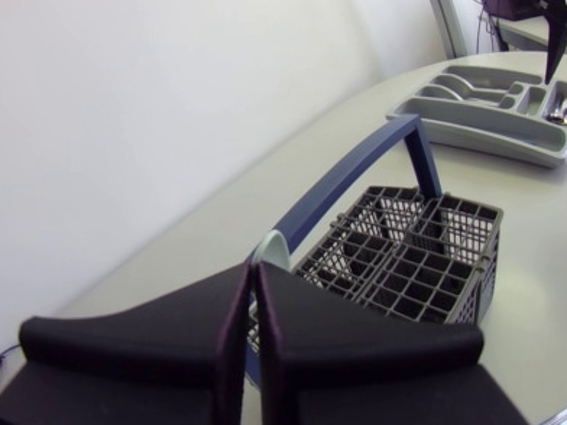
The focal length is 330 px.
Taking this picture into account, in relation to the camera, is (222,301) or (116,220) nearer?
(222,301)

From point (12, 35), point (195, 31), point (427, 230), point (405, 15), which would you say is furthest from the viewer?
point (405, 15)

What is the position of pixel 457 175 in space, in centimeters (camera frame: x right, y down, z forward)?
(27.6, -5.3, 46.3)

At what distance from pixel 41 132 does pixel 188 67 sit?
0.359 m

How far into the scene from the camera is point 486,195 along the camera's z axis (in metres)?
0.404

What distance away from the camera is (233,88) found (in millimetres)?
740

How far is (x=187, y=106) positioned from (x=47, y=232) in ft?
1.412

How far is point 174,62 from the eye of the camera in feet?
2.111

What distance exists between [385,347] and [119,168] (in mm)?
714

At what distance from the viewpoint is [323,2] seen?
805 mm

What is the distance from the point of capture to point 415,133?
0.234m

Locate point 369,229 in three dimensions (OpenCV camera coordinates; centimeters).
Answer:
(8.3, 1.7, 31.0)

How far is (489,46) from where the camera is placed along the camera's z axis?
3.910ft

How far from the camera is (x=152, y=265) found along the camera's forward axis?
62.6 centimetres

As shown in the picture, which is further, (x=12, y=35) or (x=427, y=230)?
(x=12, y=35)

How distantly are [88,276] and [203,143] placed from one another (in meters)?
0.420

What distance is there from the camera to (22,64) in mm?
455

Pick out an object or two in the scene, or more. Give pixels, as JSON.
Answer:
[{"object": "green utensil", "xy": [275, 247]}]
